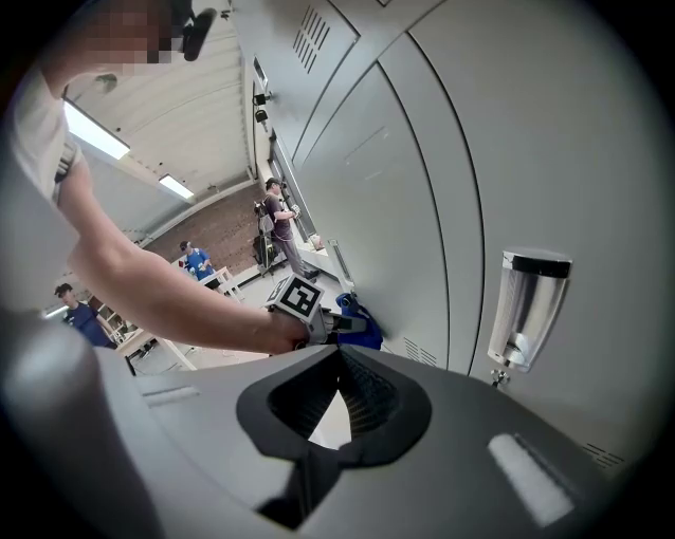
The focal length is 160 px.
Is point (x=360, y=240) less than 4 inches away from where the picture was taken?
No

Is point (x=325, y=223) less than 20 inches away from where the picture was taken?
Yes

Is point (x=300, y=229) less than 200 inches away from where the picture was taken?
Yes

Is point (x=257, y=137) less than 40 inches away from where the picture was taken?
No

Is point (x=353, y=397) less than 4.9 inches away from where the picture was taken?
Yes

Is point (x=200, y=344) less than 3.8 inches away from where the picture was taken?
No

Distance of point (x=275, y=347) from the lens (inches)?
9 inches

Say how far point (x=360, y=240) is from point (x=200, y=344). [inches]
11 inches

